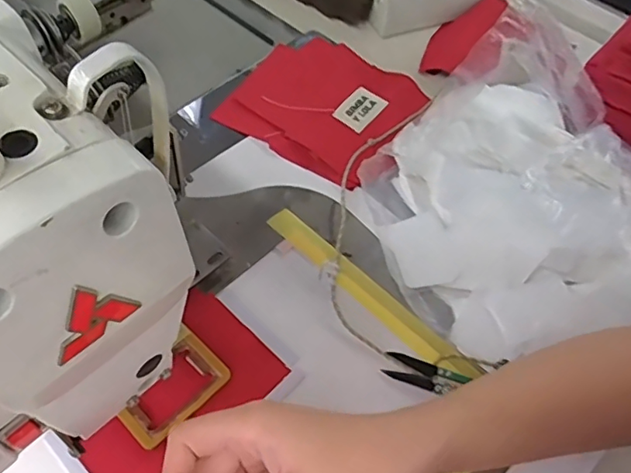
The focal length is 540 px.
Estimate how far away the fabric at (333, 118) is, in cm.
55.2
